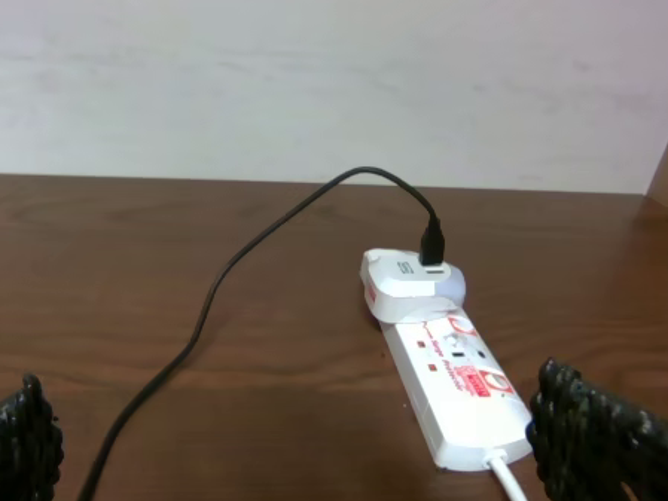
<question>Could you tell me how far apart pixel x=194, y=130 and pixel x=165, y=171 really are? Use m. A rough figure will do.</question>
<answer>0.07 metres</answer>
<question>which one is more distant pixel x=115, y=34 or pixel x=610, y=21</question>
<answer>Pixel x=610, y=21</answer>
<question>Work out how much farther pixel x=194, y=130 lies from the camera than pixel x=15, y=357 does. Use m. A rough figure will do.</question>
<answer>0.26 metres</answer>
